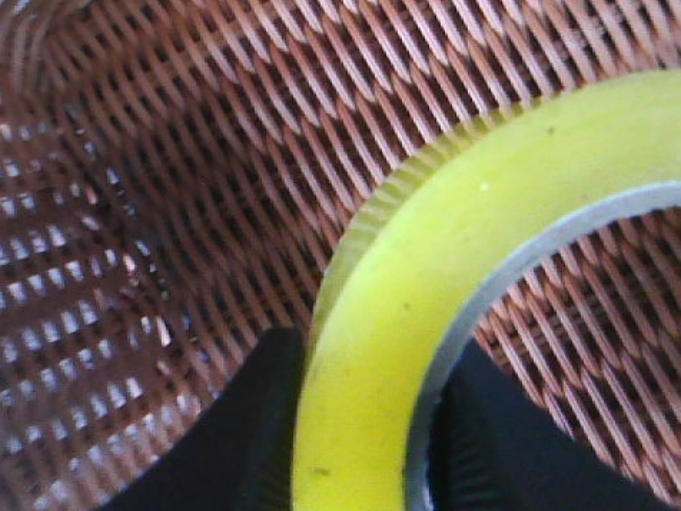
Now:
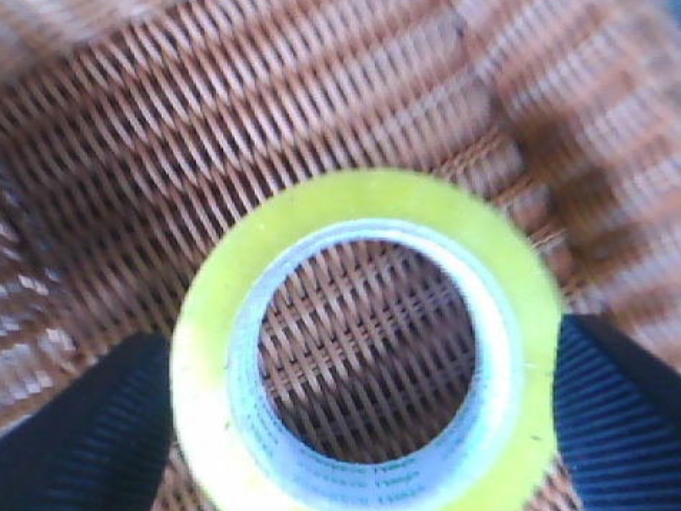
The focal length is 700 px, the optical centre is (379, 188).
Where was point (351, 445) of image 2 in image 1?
hidden
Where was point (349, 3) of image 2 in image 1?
out of view
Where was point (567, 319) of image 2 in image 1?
on the gripper
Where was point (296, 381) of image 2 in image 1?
hidden
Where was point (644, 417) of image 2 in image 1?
on the gripper
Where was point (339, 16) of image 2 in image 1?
out of view
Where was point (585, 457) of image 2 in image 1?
on the gripper
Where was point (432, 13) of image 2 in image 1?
out of view
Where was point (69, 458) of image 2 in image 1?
on the gripper
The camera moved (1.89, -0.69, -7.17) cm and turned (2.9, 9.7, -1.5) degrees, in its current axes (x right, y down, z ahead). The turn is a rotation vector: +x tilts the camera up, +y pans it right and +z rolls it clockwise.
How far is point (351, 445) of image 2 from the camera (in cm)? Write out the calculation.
Same point in image 1: hidden, so can't triangulate
Depth ~ 25.3 cm
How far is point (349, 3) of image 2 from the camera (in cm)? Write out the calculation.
Same point in image 1: out of view, so can't triangulate
Depth ~ 26.5 cm
